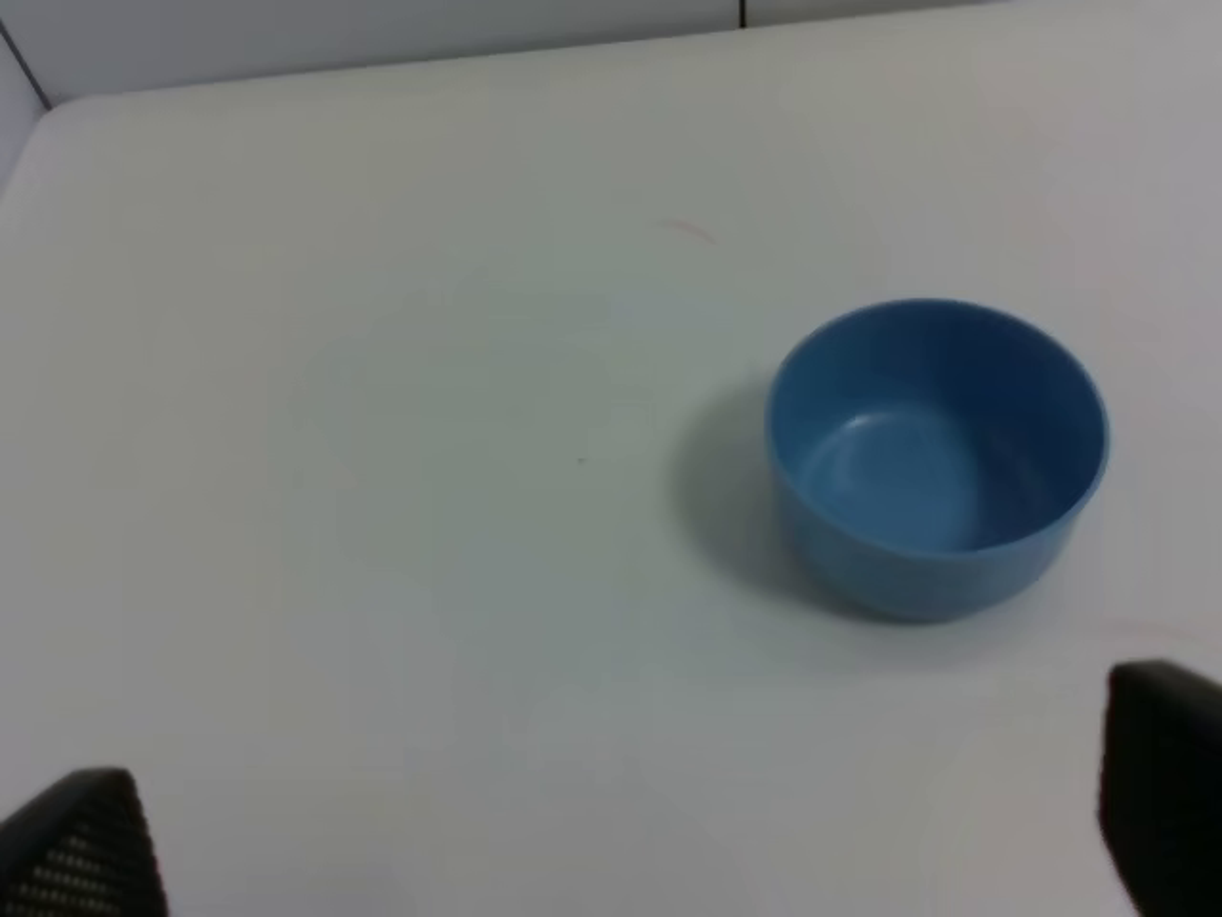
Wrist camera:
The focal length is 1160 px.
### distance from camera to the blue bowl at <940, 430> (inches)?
18.3 inches

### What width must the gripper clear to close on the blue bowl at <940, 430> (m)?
0.114 metres

